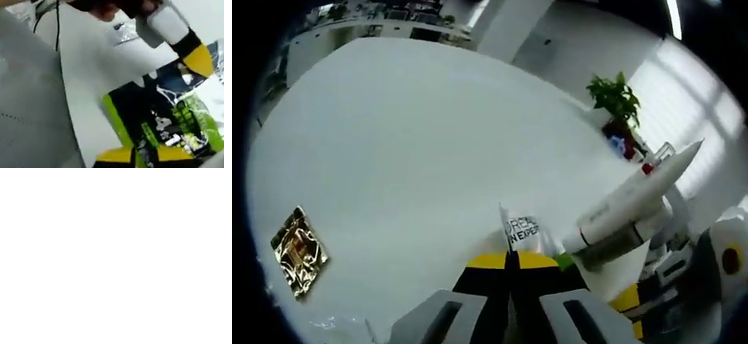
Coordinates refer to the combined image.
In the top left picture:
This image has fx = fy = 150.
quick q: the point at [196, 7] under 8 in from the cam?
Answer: No.
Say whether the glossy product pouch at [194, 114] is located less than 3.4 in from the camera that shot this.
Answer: No.
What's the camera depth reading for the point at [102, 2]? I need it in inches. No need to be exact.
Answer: 5
